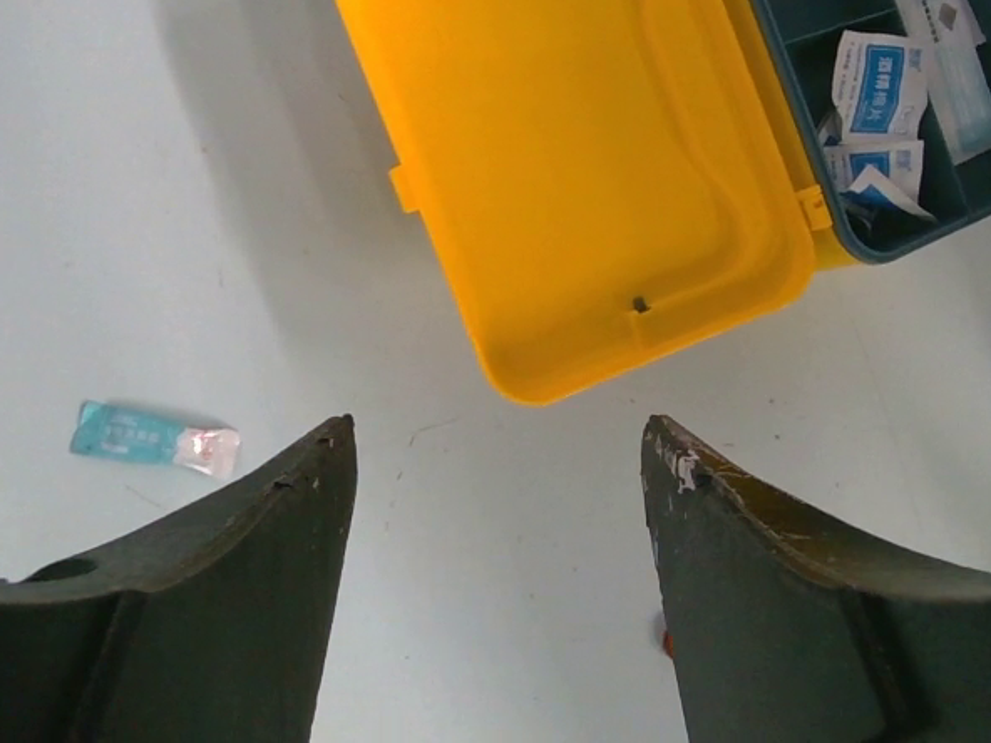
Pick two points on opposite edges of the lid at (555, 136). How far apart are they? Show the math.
True size ~ 16.3 cm
Edges: (396, 187), (750, 74)
Size in the image = sqrt((750 - 396)**2 + (187 - 74)**2) = 372 px
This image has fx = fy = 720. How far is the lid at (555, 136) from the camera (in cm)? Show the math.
Depth = focal length * true size / size in the image = 720 * 16.3 / 372 = 31.5 cm
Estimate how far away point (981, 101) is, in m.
0.37
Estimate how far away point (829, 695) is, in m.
0.06
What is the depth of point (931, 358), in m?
0.49
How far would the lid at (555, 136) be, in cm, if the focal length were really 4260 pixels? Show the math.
Depth = focal length * true size / size in the image = 4260 * 16.3 / 372 = 186.7 cm
